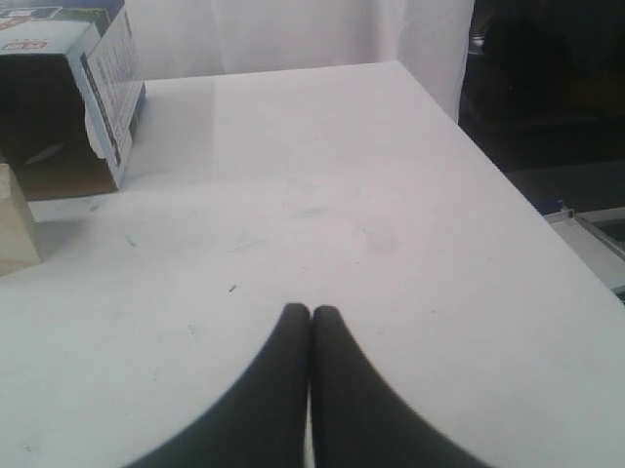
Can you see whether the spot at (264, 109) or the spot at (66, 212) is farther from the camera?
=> The spot at (264, 109).
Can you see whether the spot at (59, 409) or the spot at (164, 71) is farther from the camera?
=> The spot at (164, 71).
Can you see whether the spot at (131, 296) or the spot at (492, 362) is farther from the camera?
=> The spot at (131, 296).
